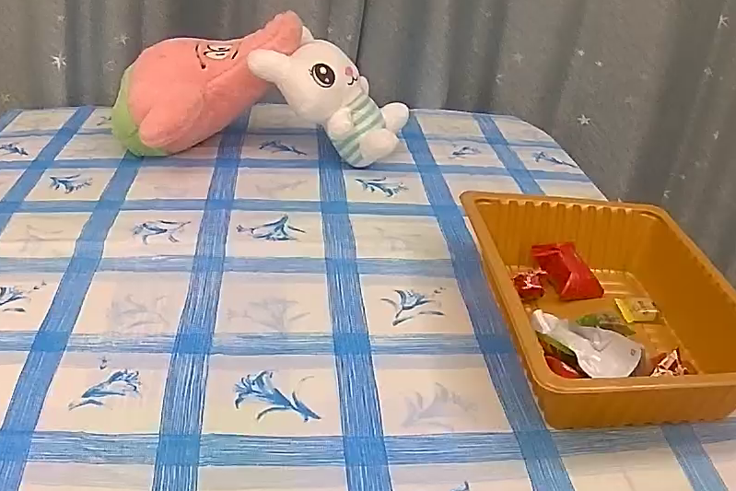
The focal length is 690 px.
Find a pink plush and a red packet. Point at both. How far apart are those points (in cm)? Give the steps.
Pink plush: pixel (184, 89), depth ≈ 68.6 cm
Red packet: pixel (558, 260), depth ≈ 61.4 cm
Difference across the image ≈ 43.5 cm
Depth difference = 68.6 - 61.4 = 7.2 cm
Straight-line distance = √(difference across the image² + depth difference²) = √(43.5² + 7.2²) = 44.1 cm
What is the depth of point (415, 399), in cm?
48.8
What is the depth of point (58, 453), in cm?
39.6
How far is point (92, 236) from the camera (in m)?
0.595
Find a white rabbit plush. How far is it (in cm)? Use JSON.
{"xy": [317, 81], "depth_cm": 70.0}
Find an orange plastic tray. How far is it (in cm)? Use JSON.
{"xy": [635, 247], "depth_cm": 66.0}
